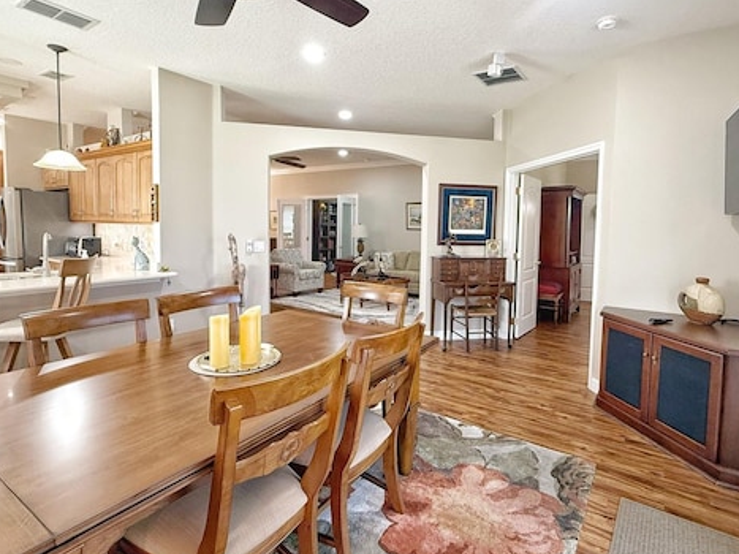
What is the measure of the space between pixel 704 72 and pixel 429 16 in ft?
6.60

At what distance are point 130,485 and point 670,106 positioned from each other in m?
3.76

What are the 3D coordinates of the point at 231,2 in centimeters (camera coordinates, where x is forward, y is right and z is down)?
(191, -67, -136)

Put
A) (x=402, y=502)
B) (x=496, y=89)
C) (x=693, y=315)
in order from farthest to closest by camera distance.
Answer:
(x=496, y=89), (x=693, y=315), (x=402, y=502)

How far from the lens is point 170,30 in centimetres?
292

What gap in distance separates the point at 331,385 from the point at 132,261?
410 centimetres

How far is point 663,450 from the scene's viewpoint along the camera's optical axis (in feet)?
8.38

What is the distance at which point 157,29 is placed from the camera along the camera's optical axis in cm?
290

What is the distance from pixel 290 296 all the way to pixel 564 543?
6.42m

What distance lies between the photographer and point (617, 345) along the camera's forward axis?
2943mm

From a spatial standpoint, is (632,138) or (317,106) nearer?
(632,138)

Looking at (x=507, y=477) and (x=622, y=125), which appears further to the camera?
(x=622, y=125)

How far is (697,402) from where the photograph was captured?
234cm

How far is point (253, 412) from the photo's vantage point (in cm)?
105

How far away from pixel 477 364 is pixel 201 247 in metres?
3.11

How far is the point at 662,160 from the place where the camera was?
286 centimetres

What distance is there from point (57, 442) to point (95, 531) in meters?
0.38

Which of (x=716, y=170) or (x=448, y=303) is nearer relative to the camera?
(x=716, y=170)

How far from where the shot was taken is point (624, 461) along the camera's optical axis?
245 centimetres

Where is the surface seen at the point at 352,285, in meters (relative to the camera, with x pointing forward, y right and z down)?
(2.66, -0.10, 0.04)

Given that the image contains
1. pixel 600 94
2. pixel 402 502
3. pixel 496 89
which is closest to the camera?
pixel 402 502

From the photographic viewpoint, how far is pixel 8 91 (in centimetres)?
409

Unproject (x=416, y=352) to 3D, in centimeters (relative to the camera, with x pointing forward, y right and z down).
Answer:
(188, 23, 34)
